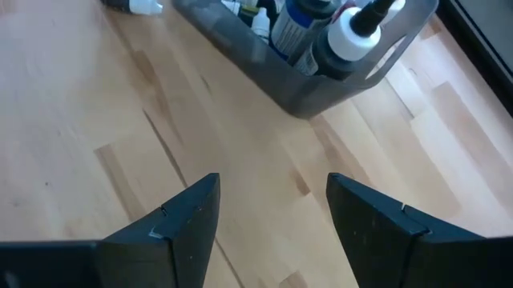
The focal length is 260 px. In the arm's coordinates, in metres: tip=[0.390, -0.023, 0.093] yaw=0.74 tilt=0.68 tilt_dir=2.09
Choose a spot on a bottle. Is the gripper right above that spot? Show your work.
Bottle: pixel (348, 39)
Spot straight below the gripper: (246, 206)
Error right in the image ≈ 0.044 m
Error up in the image ≈ 0.087 m
Image right, in the arm's axes = (cos(yaw), sin(yaw)) = (cos(0.74), sin(0.74)) = (0.738, 0.674)
Image up, in the arm's axes = (-sin(yaw), cos(yaw)) = (-0.674, 0.738)
Move = error right × image right + error up × image up = 0.044 × (0.738, 0.674) + 0.087 × (-0.674, 0.738) = (-0.026, 0.094) m
Target = tip + move = (0.390, -0.023) + (-0.026, 0.094) = (0.364, 0.071) m
Length of the move = √((-0.026)² + 0.094²) = 0.098 m
Lined up (within 0.02 m)? 0.098 ≥ 0.02, so no
